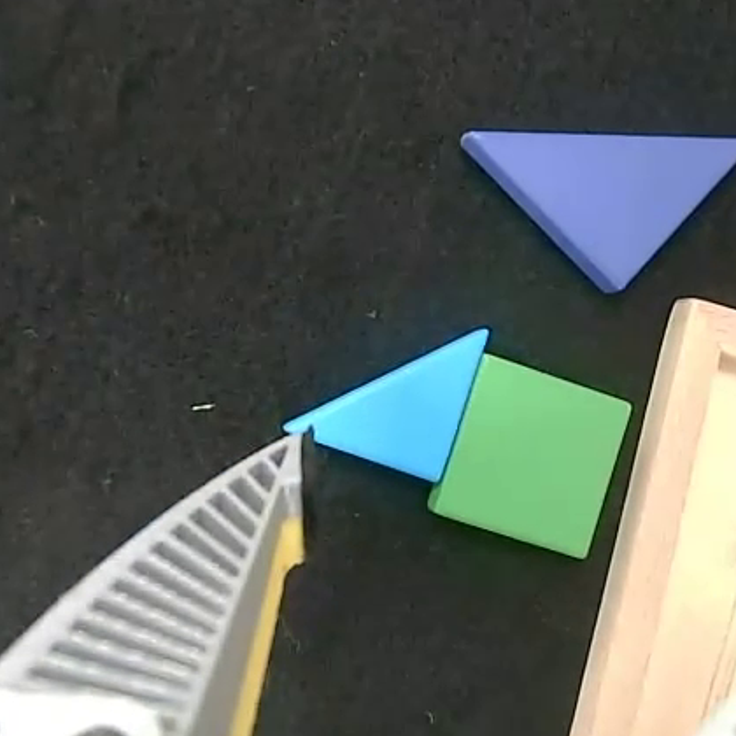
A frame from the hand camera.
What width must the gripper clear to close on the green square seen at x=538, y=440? The breadth of the green square seen at x=538, y=440 is about 0.034 metres.
